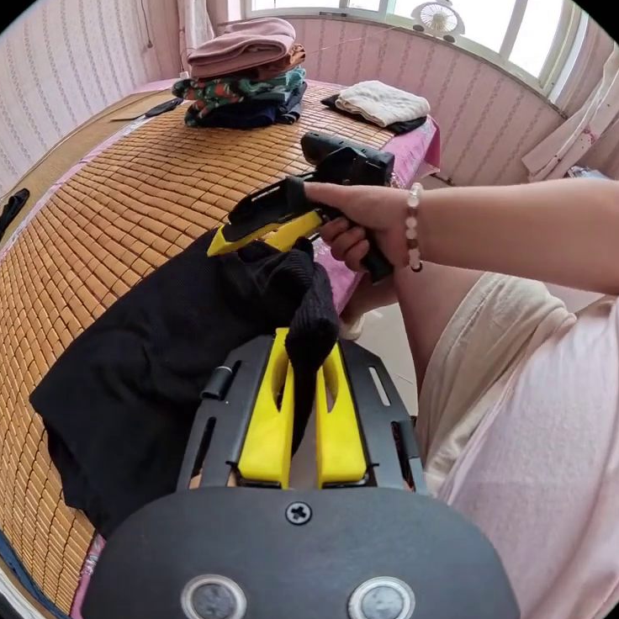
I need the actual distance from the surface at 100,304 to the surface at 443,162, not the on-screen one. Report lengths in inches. 74.1in.
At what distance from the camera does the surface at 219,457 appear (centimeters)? 5.8cm.
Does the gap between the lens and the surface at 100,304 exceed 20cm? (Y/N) Y.
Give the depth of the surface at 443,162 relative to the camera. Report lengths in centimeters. 129.1cm.
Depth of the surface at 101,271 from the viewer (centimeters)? 31.4cm.
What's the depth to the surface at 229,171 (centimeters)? 42.0cm.
